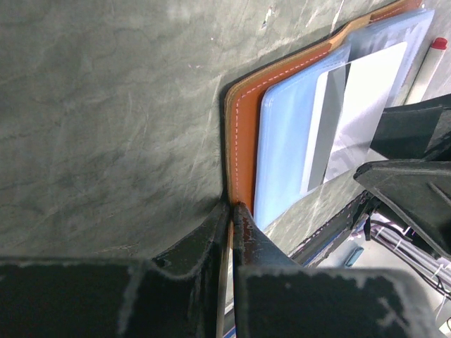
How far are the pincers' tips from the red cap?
25.2 centimeters
